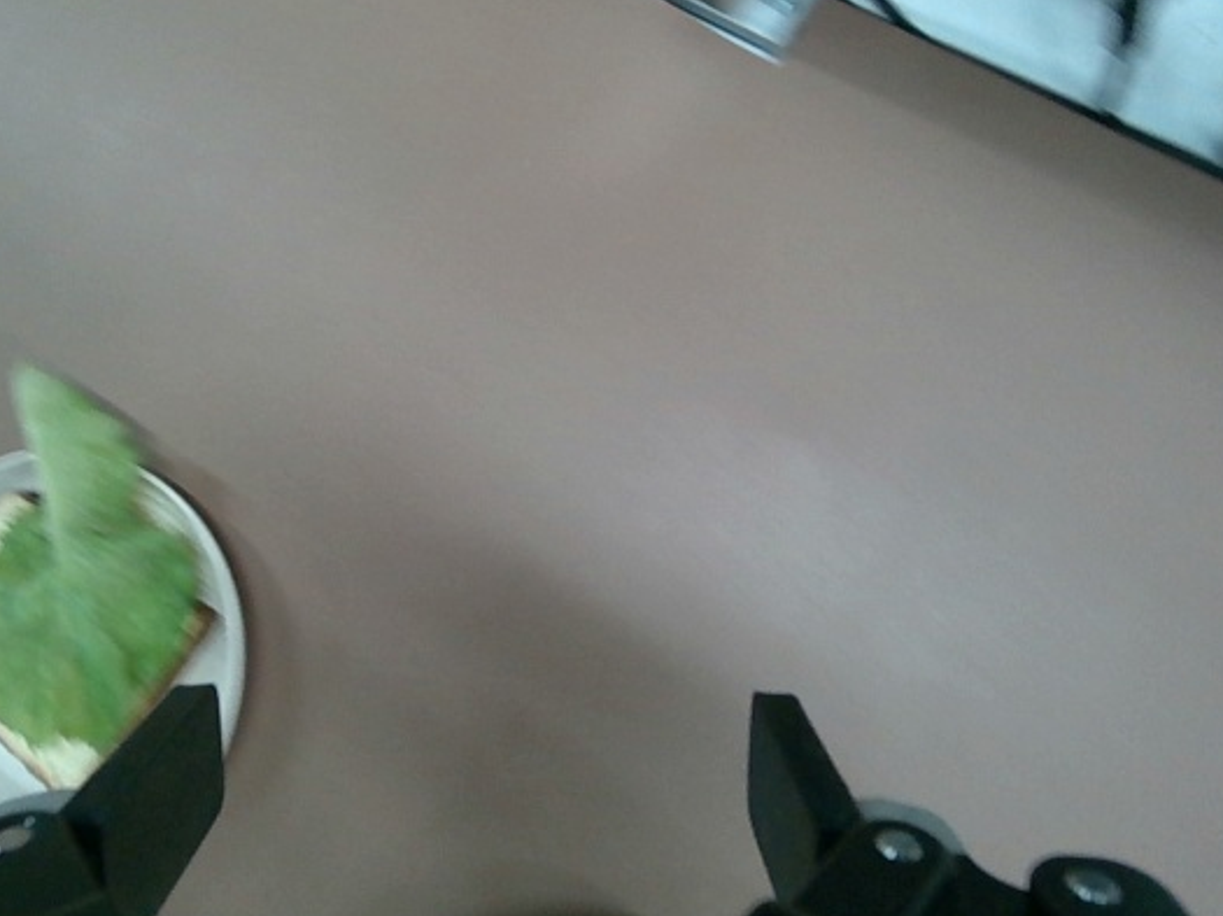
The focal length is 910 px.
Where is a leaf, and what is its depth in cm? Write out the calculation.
Pixel: (68, 632)
Edges: (42, 743), (121, 422)
Size in the image = √((121 - 42)² + (743 - 422)²) = 331 px
True size ≈ 15.6 cm
Depth = focal length · true size / size in the image = 910 · 15.6 / 331 = 42.9 cm
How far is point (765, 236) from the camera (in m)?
0.43
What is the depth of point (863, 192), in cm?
42.5
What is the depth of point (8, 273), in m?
0.49
